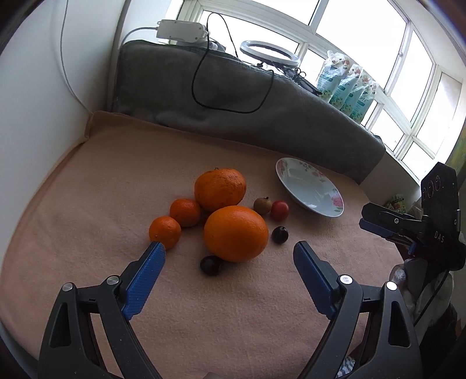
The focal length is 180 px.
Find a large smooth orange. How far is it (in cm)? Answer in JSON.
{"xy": [235, 232], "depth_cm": 17.6}
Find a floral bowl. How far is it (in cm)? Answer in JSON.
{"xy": [308, 186], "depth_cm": 39.4}
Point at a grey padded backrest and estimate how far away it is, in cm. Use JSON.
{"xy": [293, 123], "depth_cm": 37.3}
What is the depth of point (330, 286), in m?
0.064
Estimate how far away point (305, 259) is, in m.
0.092
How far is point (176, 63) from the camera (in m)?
0.280
